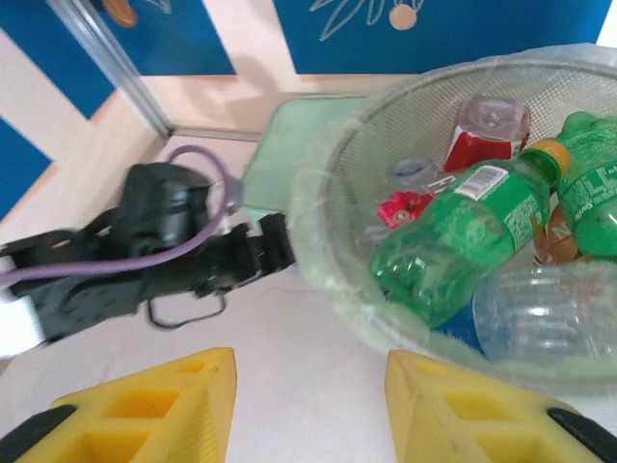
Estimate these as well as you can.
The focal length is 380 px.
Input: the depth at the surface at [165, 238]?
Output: 30.6 cm
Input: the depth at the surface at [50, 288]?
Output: 26.1 cm
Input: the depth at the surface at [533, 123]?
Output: 33.3 cm
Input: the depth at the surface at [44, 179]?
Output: 69.6 cm
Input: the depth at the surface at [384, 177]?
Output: 35.1 cm
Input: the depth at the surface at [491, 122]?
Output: 31.4 cm
